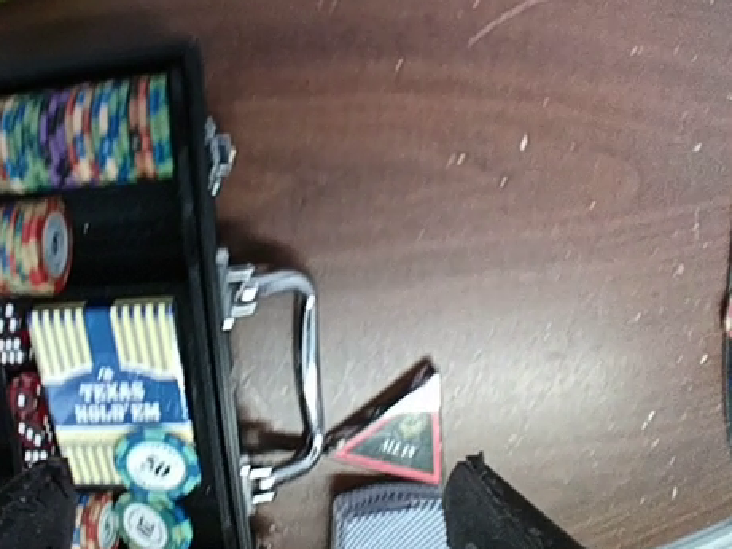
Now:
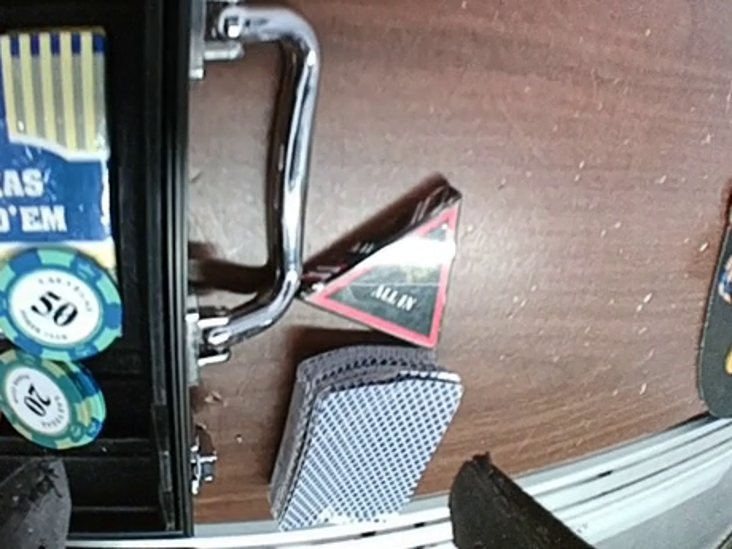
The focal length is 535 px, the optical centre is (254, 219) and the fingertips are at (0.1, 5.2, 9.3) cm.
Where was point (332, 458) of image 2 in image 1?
out of view
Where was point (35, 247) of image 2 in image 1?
[141, 427]
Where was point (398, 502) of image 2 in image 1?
out of view
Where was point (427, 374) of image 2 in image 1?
[434, 501]
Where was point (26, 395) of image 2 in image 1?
[138, 523]
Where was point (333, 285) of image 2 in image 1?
[351, 443]
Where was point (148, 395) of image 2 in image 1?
[219, 521]
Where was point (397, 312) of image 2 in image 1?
[402, 459]
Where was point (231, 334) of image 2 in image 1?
[275, 479]
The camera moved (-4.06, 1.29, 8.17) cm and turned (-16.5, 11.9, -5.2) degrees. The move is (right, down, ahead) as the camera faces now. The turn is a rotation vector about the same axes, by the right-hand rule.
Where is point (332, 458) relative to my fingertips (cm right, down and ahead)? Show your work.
Same point in image 1: out of view, so can't triangulate
Estimated depth ≈ 19.9 cm
Right of the camera ≈ 3.1 cm
Down from the camera ≈ 9.6 cm
From the fingertips = (right, down, depth) − fingertips = (3.1, 9.6, 19.9) − (0.1, 5.2, 9.3) = (3.0, 4.4, 10.6) cm
If I closed now, would that point be between the fingertips? no
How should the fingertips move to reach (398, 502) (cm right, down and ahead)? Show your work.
Same point in image 1: out of view, so can't triangulate
Estimated depth ≈ 22.1 cm
Right of the camera ≈ 6.8 cm
Down from the camera ≈ 13.2 cm
From the fingertips = (right, down, depth) − fingertips = (6.8, 13.2, 22.1) − (0.1, 5.2, 9.3) = (6.7, 8.0, 12.8) cm
If I closed now, would that point be between the fingertips? no
